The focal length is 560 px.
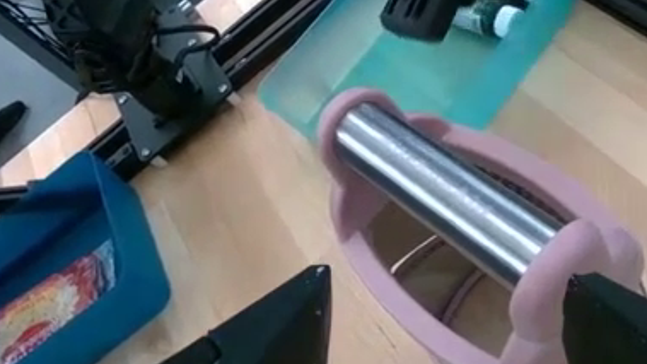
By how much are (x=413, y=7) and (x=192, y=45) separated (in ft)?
1.204

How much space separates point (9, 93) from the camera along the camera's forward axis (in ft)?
8.912

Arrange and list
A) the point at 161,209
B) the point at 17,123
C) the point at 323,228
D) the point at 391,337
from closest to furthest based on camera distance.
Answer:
the point at 391,337 → the point at 323,228 → the point at 161,209 → the point at 17,123

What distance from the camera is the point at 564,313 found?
0.098 meters

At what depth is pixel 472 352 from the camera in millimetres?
190

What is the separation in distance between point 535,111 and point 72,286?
469 mm

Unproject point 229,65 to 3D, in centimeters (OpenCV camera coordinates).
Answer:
(-10.2, -12.9, 64.0)

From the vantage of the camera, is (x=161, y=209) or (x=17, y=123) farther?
(x=17, y=123)

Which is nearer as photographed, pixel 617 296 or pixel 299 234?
pixel 617 296

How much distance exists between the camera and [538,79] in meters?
0.453

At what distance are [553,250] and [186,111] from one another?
1.744 feet

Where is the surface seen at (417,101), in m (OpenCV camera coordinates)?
(0.087, -0.074, 0.504)

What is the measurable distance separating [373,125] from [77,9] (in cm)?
40.3

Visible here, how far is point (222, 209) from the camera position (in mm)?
558

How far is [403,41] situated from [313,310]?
1.625 feet

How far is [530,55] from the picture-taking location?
1.488 ft

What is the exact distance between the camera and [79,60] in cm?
54.6

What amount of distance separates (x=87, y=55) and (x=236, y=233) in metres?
0.210

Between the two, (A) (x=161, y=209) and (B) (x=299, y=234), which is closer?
(B) (x=299, y=234)

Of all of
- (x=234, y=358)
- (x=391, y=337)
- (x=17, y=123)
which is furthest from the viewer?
(x=17, y=123)

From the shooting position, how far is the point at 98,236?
612 mm

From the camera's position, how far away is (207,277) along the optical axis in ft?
1.721

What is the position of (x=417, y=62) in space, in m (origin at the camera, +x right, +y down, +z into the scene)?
(0.091, -0.115, 0.528)
